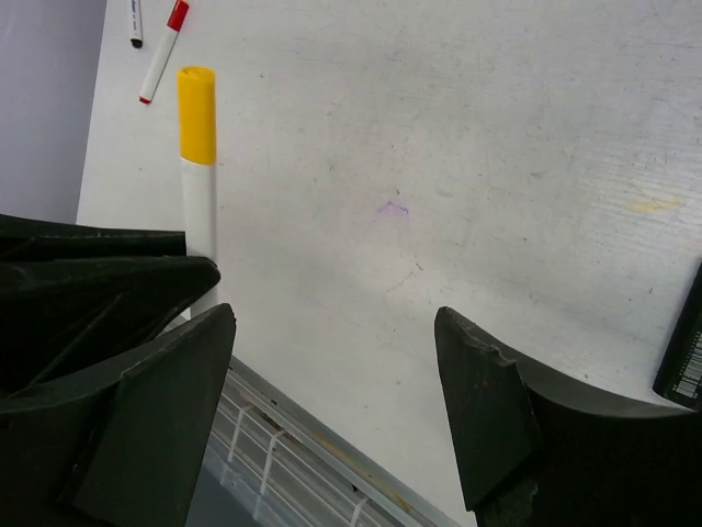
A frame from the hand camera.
[request] Who's farther from the camera here, the spot at column 328, row 305 or the spot at column 425, row 45?
(A) the spot at column 328, row 305 (B) the spot at column 425, row 45
[reply] A
[request] I'd like the distance from the camera to the spot at column 650, row 401.
(A) 0.696 m (B) 0.227 m (C) 0.397 m
[reply] B
[request] please estimate depth for the spot at column 127, row 64
(A) 0.541 m (B) 0.279 m (C) 1.048 m (D) 2.033 m
[reply] A
[request] How much more distant from the viewpoint is the spot at column 106, row 147 than the spot at column 399, row 126?
(A) 0.264 m (B) 0.062 m (C) 0.128 m
[reply] A
[request] What's the distance from my viewpoint to the spot at column 249, row 511?
(A) 0.423 m (B) 0.214 m
[reply] A
